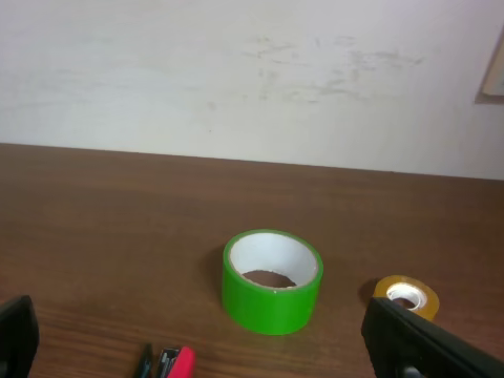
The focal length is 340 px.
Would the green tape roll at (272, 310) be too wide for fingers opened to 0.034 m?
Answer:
Yes
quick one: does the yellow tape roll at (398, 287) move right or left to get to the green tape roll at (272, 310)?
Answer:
Left
